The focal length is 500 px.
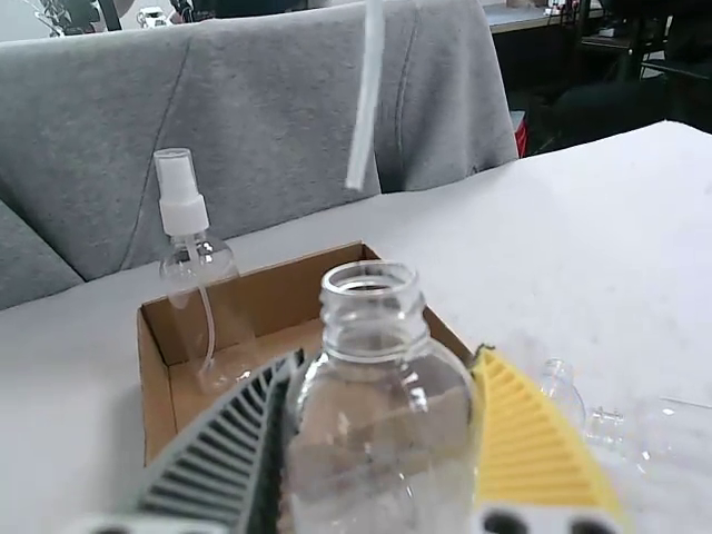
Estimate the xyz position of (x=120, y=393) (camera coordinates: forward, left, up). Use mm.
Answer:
(311, 138, -81)

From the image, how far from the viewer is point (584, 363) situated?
279 millimetres

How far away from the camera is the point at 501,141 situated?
513 millimetres

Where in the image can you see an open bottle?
(373, 428)

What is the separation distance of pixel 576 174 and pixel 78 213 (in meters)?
0.441

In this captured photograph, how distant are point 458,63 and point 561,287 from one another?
252 millimetres

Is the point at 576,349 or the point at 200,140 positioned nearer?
the point at 576,349

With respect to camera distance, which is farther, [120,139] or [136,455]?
[120,139]

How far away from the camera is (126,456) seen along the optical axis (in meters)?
0.273

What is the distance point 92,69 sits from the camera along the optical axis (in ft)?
1.250

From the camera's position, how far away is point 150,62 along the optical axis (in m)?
0.395

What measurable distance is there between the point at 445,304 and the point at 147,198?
0.918ft

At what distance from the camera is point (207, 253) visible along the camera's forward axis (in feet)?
0.881

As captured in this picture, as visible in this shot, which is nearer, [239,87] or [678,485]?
[678,485]

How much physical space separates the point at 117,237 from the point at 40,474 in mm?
228

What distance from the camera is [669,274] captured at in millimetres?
342

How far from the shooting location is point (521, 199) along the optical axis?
1.420 feet

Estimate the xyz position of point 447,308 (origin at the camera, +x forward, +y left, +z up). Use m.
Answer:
(0.321, -0.064, -0.030)
